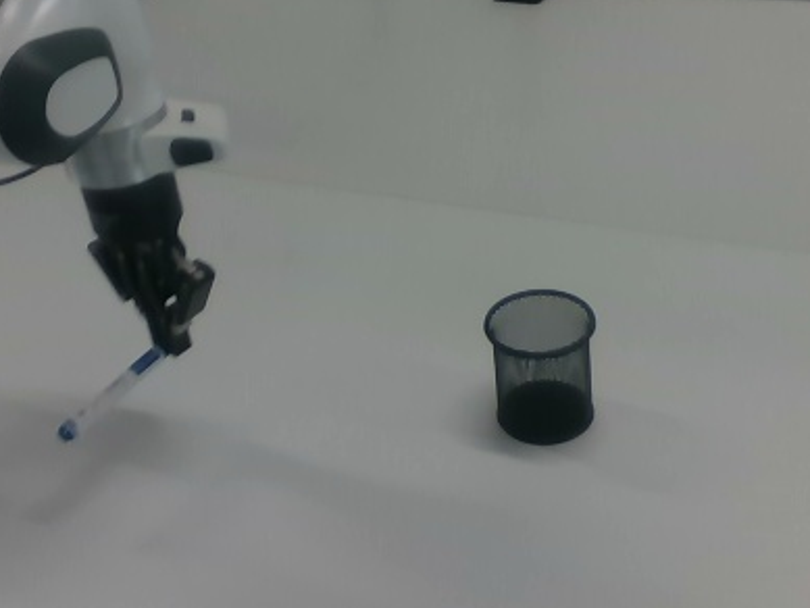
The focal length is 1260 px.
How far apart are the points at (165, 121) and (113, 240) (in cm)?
10.7
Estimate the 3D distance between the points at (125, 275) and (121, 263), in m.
0.015
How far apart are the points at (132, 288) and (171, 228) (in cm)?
8.1
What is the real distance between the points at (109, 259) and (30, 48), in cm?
27.2
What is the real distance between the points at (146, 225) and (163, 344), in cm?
14.5
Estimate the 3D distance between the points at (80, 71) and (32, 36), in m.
0.039
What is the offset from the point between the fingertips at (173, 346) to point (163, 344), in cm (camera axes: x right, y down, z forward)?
-0.9, -0.2, 0.1
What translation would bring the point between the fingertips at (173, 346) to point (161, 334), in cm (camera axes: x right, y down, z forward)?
-1.0, -1.1, -0.4
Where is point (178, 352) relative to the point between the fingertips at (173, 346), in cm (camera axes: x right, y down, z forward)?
0.6, 0.4, -1.5
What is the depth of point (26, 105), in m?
0.832
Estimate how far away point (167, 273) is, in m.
1.017
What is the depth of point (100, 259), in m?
1.072
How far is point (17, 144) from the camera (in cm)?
84.3
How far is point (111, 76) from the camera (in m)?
0.886
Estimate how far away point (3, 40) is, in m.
0.840
